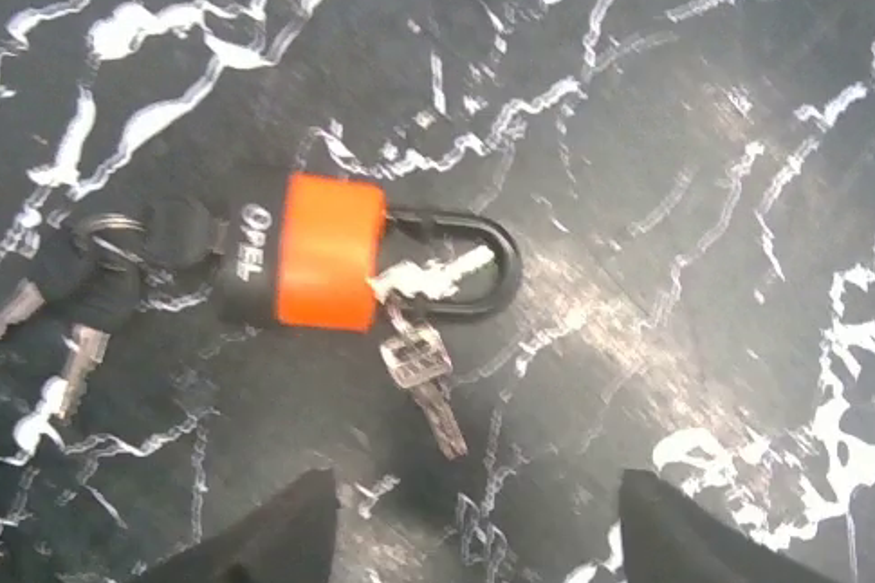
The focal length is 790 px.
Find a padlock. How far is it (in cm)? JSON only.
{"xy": [309, 222], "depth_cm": 21.7}
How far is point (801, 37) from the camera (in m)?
0.240
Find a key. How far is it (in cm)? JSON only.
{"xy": [64, 264], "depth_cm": 23.3}
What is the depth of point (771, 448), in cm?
24.5
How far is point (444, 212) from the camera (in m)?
0.235
